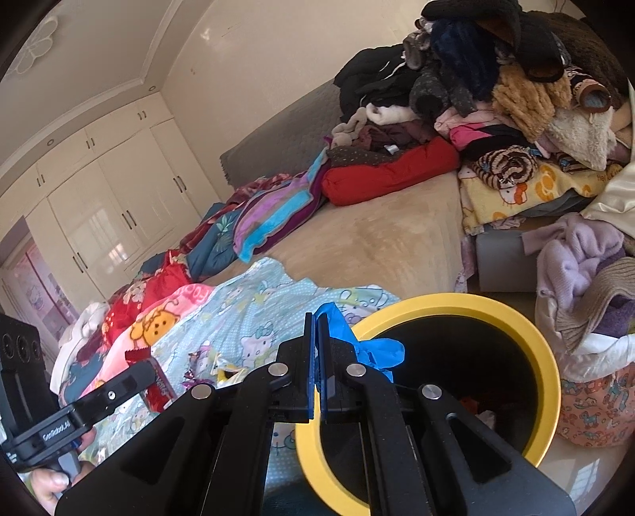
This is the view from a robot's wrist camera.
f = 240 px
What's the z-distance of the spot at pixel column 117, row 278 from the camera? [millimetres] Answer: 2107mm or so.
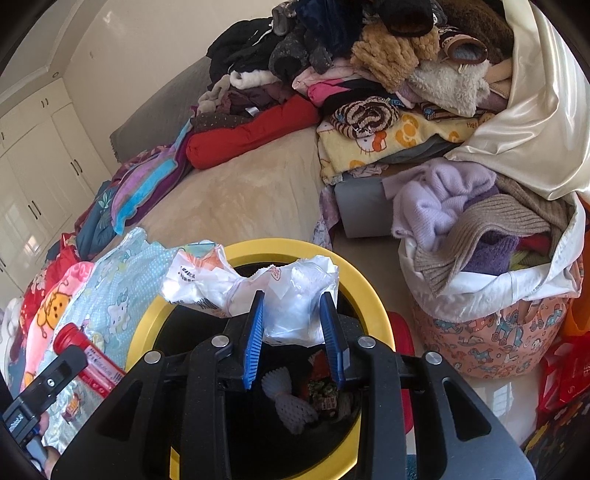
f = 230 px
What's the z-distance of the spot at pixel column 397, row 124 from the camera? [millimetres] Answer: 569mm or so.
